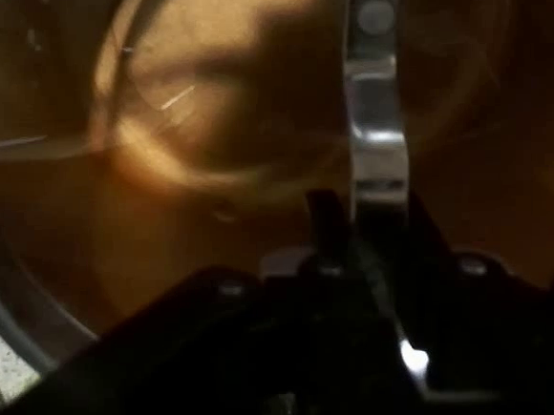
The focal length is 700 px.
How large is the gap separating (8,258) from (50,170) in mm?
29

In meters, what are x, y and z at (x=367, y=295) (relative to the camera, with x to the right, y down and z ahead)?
(0.015, 0.015, 0.122)

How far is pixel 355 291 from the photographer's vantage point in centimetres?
12.3

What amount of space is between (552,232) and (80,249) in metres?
0.146

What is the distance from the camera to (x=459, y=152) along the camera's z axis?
0.751 ft

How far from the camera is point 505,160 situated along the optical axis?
0.225 meters

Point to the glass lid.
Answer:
(283, 91)

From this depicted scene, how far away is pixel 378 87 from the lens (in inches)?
5.94

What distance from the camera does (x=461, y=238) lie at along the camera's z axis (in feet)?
0.740

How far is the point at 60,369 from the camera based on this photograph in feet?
0.328

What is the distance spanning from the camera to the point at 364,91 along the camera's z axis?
0.497 feet

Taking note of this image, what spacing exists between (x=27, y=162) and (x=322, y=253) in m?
0.113

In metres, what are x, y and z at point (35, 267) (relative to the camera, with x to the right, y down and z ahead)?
(-0.074, 0.018, 0.212)

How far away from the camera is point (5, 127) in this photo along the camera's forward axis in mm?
198

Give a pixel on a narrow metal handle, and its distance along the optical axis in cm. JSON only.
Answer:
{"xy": [376, 109], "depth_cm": 15.0}
